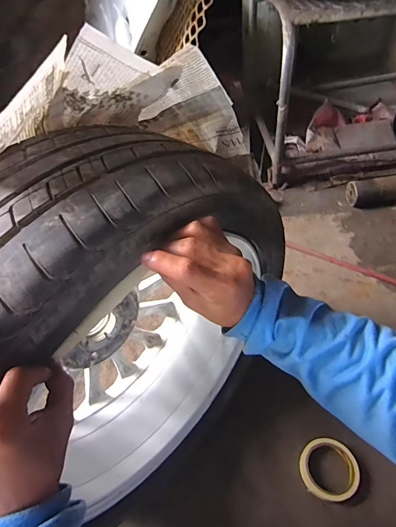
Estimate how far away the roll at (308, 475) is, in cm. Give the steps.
Edge pixels: (329, 437), (329, 502)
Real size ≈ 11.8 cm
Size in pixels = 502 − 437 = 65 px
Focal length ≈ 360 px
Depth = focal length × real size ÷ size in pixels = 360 × 11.8 ÷ 65 = 65.4 cm
